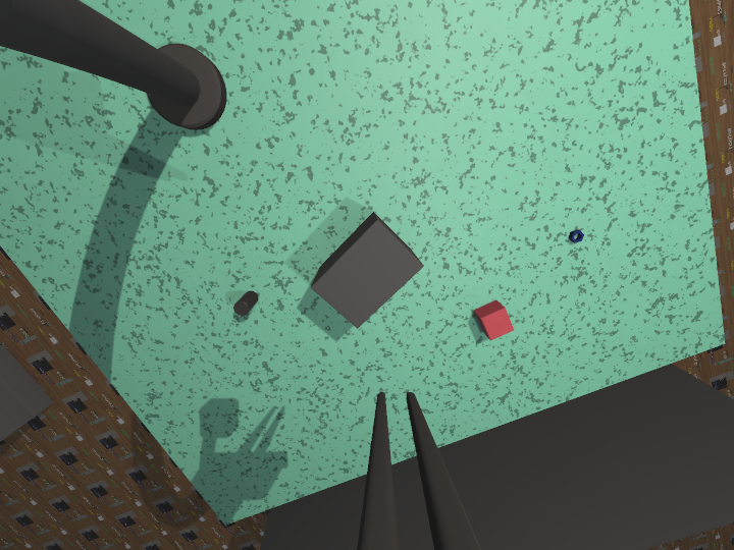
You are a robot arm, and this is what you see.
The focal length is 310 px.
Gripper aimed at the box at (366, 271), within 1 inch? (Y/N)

Y

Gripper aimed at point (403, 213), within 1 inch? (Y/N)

N

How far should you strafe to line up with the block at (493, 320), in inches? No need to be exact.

Estimate: 7 inches to the right.

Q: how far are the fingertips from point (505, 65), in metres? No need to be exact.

I'd put it at 0.44 metres.

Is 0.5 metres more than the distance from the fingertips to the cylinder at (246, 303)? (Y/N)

Y

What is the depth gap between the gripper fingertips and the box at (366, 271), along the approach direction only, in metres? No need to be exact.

Around 0.25 metres forward.

